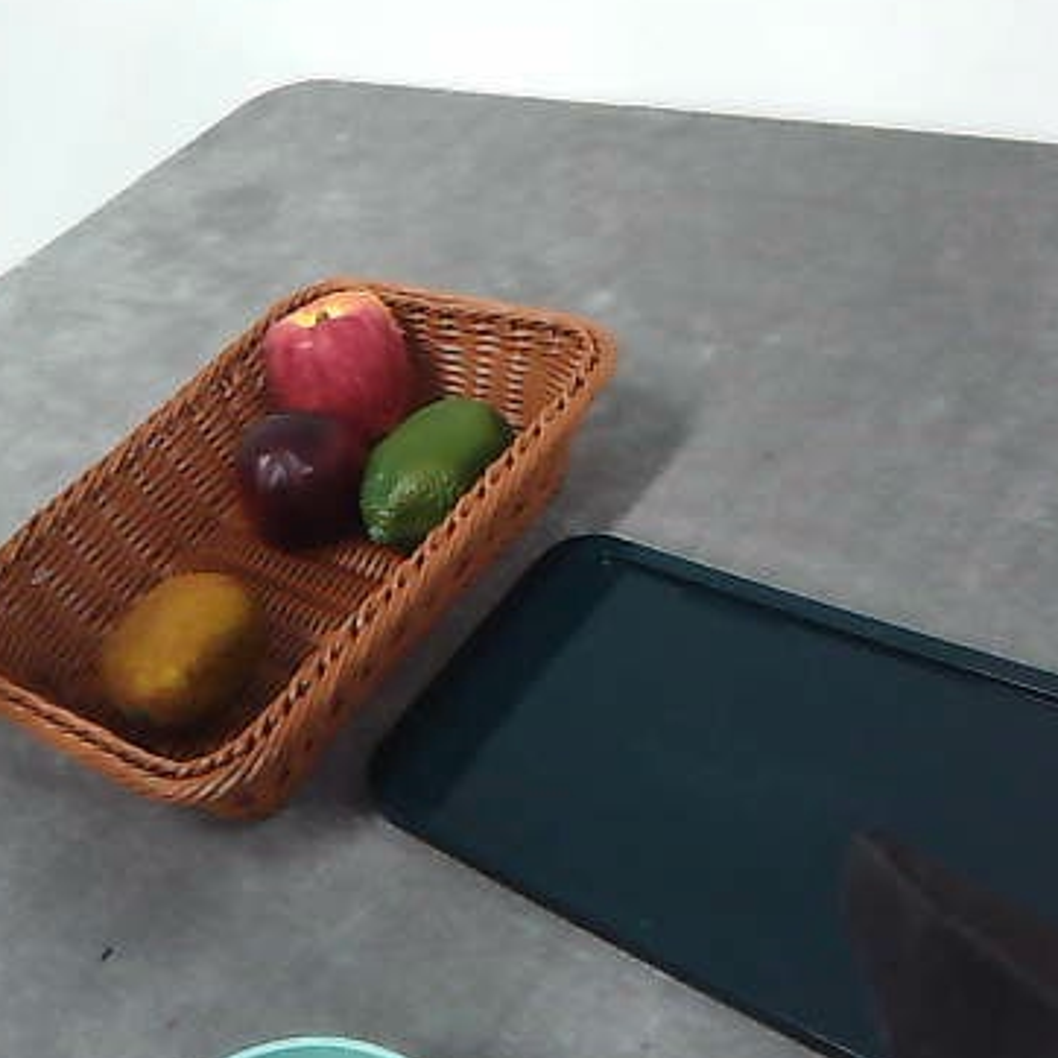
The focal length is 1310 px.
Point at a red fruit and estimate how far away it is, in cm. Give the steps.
Pixel: (299, 460)
Edge pixels: (302, 413), (302, 545)
Size in the image = 545 − 413 = 132 px
Actual size ≈ 5.9 cm
Distance from the camera = focal length × actual size ÷ size in the image = 1310 × 5.9 ÷ 132 = 58.6 cm
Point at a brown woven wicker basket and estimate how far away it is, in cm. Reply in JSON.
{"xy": [150, 512], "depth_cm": 62.0}
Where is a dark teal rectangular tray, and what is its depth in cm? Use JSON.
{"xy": [659, 746], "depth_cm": 48.6}
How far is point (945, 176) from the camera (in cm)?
71.3
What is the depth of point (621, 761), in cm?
48.5
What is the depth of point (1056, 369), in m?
0.582
